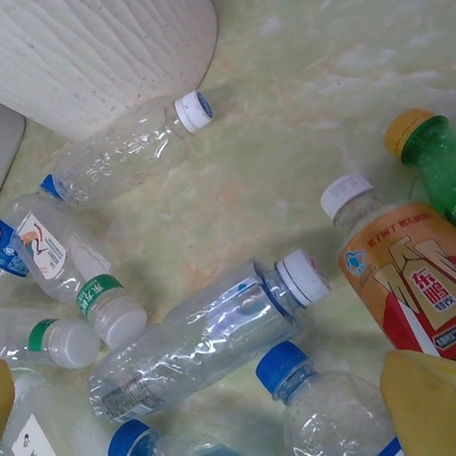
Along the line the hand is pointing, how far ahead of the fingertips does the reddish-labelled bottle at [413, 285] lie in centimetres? 7.2 centimetres
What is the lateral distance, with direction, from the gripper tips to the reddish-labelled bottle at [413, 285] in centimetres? 10.1 centimetres right
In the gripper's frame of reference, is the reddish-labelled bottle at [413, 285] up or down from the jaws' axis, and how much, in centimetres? 2.2 centimetres down
